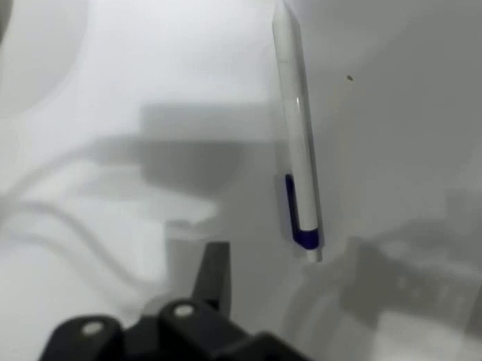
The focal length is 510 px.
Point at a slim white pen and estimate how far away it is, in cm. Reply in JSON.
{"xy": [297, 125], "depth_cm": 27.6}
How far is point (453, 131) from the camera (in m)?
0.286
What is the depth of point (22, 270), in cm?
29.5
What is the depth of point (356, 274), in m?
0.313
